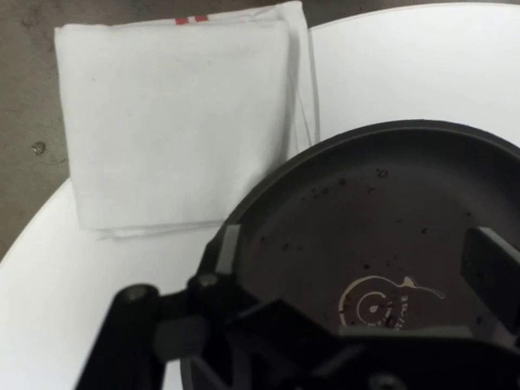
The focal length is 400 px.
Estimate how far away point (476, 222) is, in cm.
31.9
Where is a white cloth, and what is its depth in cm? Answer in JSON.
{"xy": [189, 101], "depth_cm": 28.1}
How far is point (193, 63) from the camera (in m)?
0.275
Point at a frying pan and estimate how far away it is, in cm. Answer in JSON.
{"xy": [357, 217], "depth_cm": 31.5}
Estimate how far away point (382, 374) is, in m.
0.074
